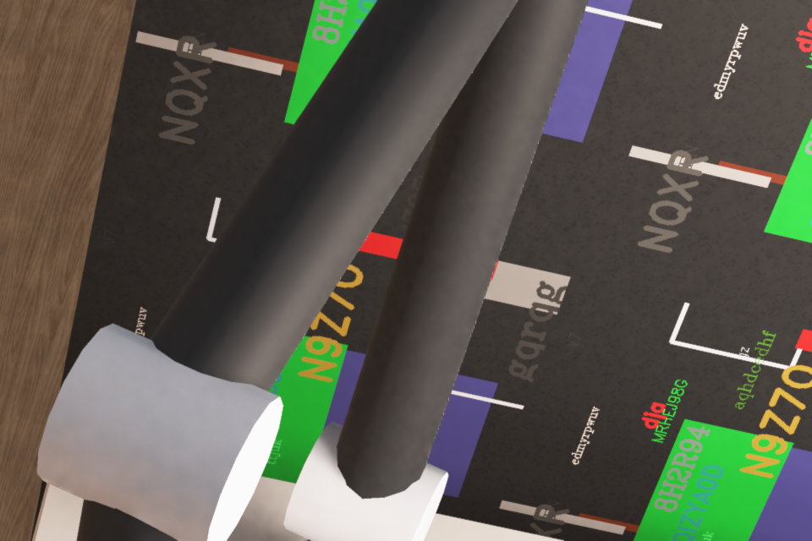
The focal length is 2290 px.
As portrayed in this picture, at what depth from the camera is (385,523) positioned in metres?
1.357

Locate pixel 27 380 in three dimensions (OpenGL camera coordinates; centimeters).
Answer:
(-47.2, -13.8, -286.1)

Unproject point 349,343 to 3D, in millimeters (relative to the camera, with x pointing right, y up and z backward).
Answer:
(-40, -51, -1615)

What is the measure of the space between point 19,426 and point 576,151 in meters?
1.440

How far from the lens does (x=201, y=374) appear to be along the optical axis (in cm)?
93.3

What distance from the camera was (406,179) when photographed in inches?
60.10

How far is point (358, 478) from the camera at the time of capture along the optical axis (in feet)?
4.447

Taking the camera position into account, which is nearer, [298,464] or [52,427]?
[52,427]

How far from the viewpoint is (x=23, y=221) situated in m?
3.105

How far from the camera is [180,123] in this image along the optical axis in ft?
4.951

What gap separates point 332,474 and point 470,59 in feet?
1.330

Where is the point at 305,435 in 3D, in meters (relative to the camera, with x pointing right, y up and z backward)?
(-0.073, -0.120, -1.669)

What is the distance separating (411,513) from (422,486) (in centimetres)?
1.9

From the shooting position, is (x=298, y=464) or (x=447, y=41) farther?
(x=298, y=464)

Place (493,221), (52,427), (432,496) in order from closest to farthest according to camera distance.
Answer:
(52,427)
(493,221)
(432,496)

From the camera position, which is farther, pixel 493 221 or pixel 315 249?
pixel 493 221

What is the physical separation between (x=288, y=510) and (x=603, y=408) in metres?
0.343

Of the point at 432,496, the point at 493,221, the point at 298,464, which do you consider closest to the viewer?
the point at 493,221

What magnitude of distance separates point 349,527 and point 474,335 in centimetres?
27.6

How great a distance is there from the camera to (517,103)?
3.971 feet

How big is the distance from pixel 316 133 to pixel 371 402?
367 millimetres

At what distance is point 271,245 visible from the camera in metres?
0.961

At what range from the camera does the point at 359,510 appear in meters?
1.360
